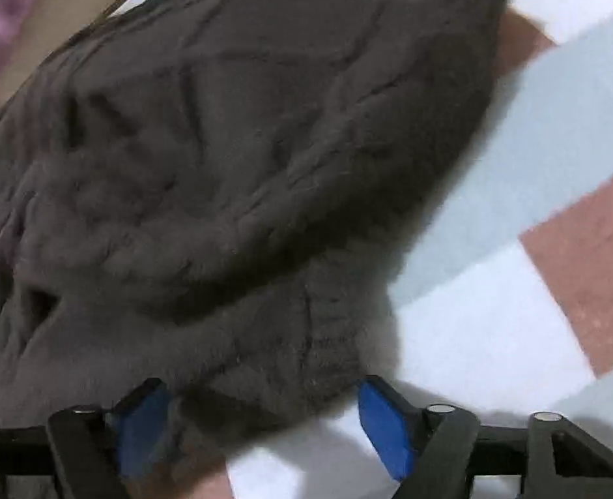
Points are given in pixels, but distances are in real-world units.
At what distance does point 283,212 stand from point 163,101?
0.279ft

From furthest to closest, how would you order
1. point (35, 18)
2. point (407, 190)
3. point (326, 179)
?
point (35, 18) → point (407, 190) → point (326, 179)

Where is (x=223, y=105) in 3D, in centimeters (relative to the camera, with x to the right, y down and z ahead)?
(-3.0, -5.3, 17.3)

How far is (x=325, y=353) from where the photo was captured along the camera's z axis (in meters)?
0.15

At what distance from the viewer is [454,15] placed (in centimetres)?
15.0

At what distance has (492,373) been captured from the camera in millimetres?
147

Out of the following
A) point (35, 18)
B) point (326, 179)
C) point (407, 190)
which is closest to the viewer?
point (326, 179)

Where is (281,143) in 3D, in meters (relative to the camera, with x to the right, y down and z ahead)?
(-0.008, -0.035, 0.159)

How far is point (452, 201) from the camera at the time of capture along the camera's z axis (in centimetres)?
17.7

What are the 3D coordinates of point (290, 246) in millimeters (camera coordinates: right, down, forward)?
(-5, -1, 152)

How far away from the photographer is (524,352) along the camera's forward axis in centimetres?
14.4

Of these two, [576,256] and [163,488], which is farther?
[163,488]

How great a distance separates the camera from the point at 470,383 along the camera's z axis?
0.15m

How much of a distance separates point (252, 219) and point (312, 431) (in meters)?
0.08

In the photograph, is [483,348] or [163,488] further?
[163,488]

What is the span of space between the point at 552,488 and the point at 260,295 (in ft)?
0.37

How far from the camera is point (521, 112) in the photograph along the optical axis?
0.18 metres

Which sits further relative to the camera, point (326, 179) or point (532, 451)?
point (326, 179)

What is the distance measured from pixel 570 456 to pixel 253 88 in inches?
5.84

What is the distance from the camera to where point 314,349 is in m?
0.15

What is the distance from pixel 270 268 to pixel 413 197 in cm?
6.0

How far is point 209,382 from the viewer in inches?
6.05

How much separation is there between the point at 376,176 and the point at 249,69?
2.56 inches
